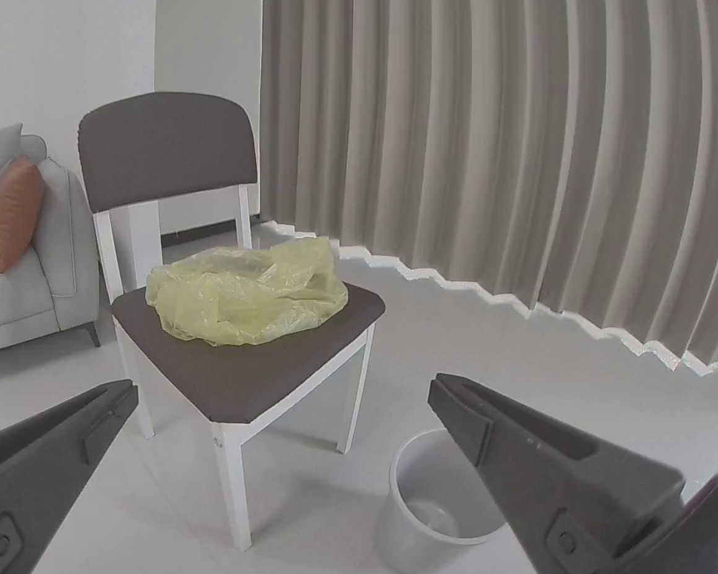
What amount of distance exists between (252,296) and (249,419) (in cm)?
15.4

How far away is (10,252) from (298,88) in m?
1.90

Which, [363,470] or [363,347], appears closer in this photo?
[363,347]

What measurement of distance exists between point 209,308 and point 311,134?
1823 millimetres

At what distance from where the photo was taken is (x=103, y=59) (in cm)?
70.4

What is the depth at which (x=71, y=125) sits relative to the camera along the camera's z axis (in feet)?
3.06

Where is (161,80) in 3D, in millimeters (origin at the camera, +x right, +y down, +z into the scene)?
(-1071, -1148, 1322)

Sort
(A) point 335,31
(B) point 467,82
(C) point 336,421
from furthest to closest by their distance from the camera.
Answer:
(A) point 335,31 → (B) point 467,82 → (C) point 336,421

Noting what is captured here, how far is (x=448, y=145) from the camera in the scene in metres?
1.52

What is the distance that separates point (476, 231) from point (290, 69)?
5.085ft

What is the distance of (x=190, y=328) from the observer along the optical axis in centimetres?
37.4

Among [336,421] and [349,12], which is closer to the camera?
[336,421]

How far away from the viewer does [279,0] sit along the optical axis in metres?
1.62

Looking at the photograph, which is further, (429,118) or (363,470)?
(429,118)

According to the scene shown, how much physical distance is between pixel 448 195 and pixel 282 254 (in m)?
1.30

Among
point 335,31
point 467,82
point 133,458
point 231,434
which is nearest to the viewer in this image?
point 231,434

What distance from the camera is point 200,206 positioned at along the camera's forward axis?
1832 mm

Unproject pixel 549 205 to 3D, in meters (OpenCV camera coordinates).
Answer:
(0.848, -0.316, 1.328)

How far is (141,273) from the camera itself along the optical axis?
40.07 inches

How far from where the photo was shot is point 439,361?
1168mm

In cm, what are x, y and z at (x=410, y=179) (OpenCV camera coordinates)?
(29.5, -56.9, 170.7)

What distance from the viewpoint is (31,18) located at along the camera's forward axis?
1.865 ft

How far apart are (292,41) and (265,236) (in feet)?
4.47
